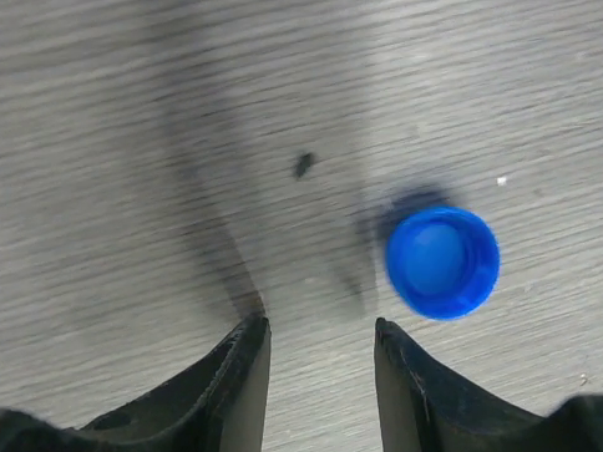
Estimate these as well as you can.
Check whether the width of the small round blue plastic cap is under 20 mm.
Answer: No.
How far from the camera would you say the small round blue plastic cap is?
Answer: 140 mm.
